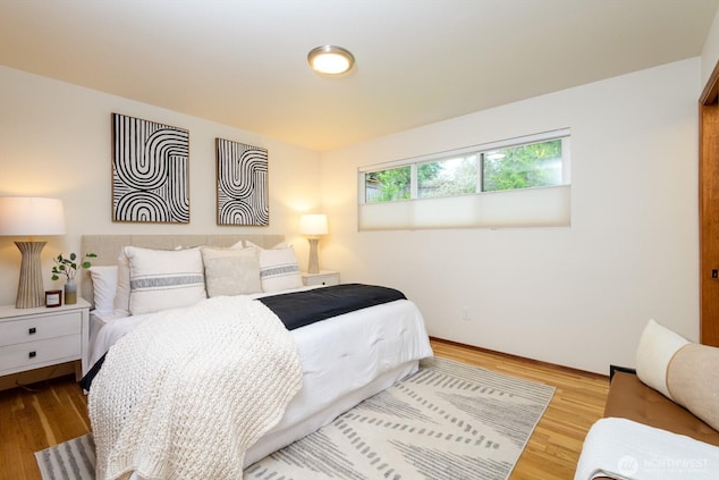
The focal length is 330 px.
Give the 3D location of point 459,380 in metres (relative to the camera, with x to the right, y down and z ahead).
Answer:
(0.78, 1.10, 2.57)

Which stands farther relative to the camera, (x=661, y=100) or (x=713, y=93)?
(x=661, y=100)

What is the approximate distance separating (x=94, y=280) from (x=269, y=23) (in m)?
2.28

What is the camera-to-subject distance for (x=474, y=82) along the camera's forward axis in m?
2.64

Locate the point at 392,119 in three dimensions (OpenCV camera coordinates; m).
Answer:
(0.35, -1.26, 3.45)

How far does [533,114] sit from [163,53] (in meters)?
2.96

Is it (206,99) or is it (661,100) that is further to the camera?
(206,99)

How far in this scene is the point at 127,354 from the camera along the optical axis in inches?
59.1

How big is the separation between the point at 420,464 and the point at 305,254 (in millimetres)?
3196

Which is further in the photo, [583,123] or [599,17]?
[583,123]

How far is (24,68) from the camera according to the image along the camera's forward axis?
2.38 m

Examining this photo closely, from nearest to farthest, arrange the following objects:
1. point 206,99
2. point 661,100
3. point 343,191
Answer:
point 661,100 < point 206,99 < point 343,191

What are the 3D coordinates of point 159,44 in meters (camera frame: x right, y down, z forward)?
(-1.28, -1.25, 2.10)

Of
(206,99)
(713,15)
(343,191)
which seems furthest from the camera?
(343,191)

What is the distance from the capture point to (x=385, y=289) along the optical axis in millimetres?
2770

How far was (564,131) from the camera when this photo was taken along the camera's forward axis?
280 cm

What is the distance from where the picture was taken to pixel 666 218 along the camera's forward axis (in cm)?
238

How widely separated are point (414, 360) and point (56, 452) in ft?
7.36

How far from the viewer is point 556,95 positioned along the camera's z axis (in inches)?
111

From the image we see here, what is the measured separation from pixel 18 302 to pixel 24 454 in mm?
1040

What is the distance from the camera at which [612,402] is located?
54.9 inches

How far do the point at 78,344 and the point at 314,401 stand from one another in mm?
1799

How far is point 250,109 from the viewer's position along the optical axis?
10.3 feet
